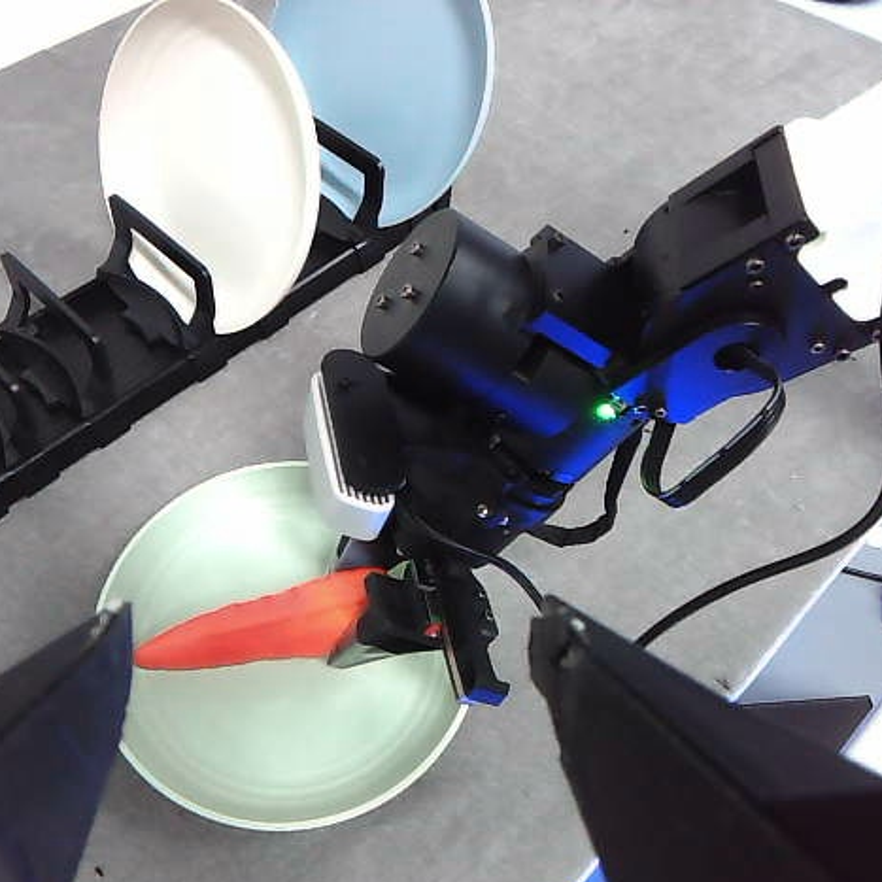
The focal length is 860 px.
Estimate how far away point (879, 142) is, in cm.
23.4
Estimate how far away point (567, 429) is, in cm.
30.2
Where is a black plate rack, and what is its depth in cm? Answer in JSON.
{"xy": [67, 388], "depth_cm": 54.4}
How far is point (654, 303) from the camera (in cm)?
27.3
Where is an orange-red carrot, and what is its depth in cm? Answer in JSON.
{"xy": [297, 622], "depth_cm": 40.7}
